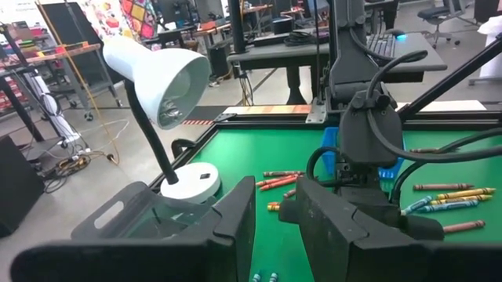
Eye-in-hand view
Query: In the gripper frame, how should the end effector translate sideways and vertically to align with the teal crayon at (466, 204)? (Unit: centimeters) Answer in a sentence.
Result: You'd move 32.1 centimetres right and 16.8 centimetres down.
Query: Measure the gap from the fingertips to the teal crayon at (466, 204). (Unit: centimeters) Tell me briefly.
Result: Close to 43.5 centimetres.
